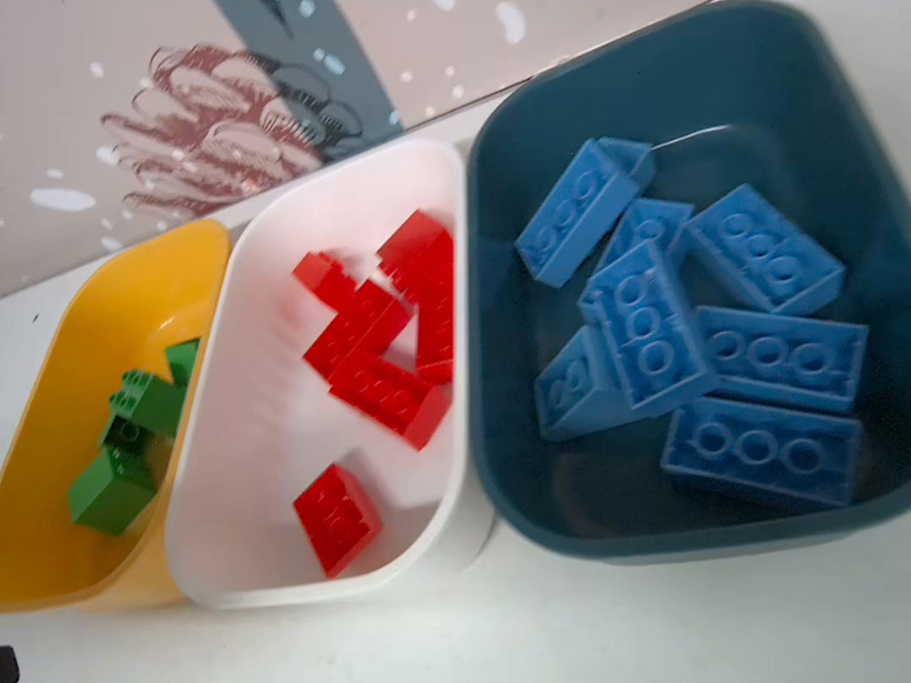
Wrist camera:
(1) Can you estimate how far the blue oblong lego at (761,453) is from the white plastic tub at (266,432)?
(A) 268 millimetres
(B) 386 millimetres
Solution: A
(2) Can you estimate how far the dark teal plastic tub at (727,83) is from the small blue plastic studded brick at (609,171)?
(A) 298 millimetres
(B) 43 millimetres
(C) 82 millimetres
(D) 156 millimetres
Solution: C
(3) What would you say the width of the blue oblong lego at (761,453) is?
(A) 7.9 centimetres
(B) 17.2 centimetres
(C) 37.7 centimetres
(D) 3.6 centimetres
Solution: D
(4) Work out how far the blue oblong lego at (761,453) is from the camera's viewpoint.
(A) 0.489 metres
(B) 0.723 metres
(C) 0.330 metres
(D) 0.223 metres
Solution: D
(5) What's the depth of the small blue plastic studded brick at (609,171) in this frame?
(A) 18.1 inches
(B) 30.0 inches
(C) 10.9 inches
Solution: C
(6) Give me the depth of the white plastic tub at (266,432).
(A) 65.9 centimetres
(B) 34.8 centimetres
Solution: B
